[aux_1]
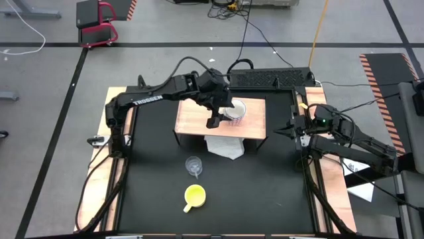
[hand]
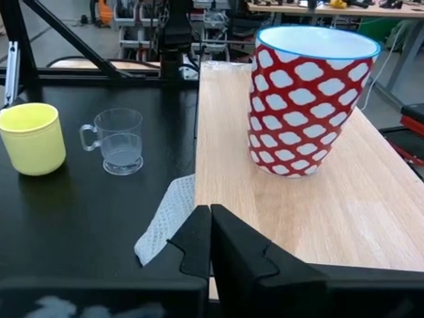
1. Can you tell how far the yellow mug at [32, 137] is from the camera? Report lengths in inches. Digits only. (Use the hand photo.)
16.5
